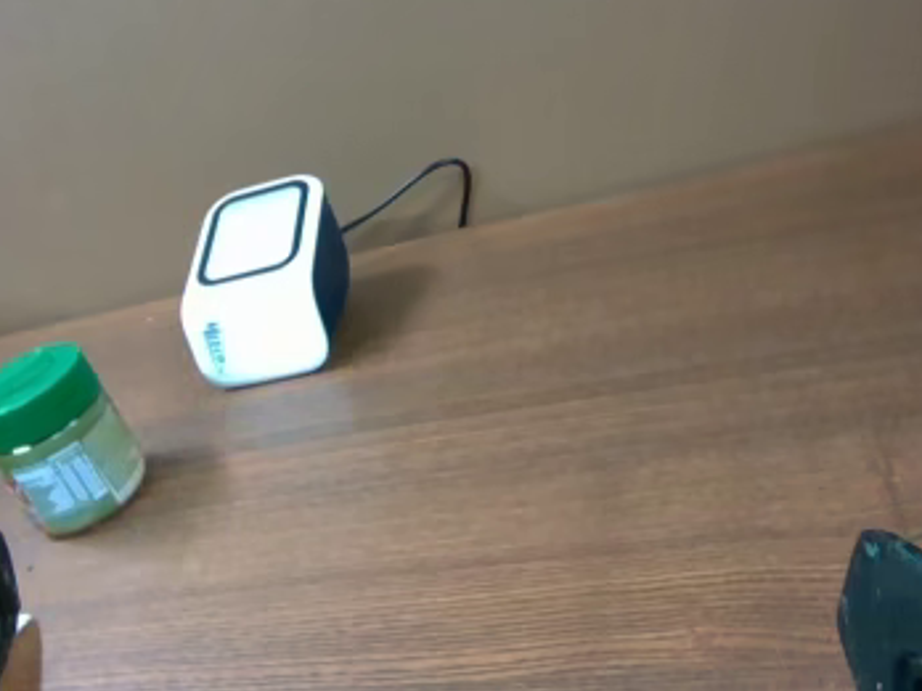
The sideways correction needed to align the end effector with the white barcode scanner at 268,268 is ten centimetres to the left.
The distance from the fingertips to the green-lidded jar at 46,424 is thirty-nine centimetres.
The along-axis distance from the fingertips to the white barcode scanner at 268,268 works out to forty centimetres.
